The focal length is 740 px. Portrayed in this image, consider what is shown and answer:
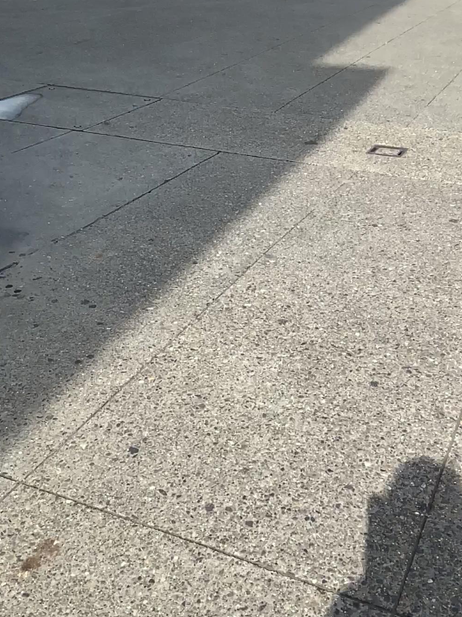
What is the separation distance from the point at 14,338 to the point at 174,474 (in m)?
1.06

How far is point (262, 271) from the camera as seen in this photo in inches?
136

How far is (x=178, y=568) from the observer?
189cm

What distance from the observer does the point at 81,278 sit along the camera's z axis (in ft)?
11.2

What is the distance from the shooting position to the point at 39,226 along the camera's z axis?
397 cm

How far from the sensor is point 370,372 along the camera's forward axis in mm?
2688

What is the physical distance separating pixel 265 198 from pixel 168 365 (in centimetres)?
185

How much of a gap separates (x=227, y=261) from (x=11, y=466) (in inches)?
63.9

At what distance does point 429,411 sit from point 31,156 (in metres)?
3.55

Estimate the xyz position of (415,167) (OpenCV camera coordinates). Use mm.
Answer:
(1205, -922, 4837)

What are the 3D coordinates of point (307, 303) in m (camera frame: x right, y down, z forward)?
(0.33, -0.02, 3.18)

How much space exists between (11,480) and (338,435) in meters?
1.02

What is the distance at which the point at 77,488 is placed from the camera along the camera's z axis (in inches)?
85.3

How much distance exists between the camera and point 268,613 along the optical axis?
1761 mm

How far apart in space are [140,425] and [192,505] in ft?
1.38

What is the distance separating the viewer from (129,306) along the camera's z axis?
3.16m

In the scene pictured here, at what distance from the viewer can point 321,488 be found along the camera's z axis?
7.07 ft

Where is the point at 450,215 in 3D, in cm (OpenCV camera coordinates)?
(121, -51, 407)
